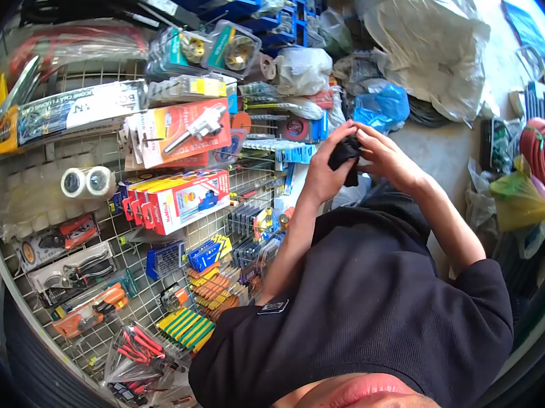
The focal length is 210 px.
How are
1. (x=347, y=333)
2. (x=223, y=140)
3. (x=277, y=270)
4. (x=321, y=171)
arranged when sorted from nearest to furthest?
(x=347, y=333) → (x=321, y=171) → (x=277, y=270) → (x=223, y=140)

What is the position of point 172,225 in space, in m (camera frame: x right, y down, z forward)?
(-0.195, 0.043, 0.378)

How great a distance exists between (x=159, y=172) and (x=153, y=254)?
0.756 feet

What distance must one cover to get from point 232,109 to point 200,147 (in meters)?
0.290

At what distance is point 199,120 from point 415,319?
0.504 m

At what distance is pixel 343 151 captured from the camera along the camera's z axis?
354mm

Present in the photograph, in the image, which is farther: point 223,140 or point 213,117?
point 223,140

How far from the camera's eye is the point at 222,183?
0.477 meters

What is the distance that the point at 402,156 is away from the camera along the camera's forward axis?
27.7 cm

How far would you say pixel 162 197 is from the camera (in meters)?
0.347

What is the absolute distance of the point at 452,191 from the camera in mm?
1034

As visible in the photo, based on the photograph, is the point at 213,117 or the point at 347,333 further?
the point at 213,117

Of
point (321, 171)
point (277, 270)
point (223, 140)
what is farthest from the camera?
point (223, 140)

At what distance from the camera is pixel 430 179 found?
0.265m

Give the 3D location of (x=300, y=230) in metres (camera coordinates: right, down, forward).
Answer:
(0.054, 0.051, 0.410)

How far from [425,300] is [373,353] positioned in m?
0.084

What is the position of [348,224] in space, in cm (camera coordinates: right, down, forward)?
(15.4, 4.3, 40.9)

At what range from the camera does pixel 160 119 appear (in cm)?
37.8

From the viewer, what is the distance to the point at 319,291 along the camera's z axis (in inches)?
9.69

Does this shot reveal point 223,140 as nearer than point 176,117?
No

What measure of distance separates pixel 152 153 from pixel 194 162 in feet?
0.516

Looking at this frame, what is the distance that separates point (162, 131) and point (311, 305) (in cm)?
42.8

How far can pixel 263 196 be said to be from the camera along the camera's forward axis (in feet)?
3.731
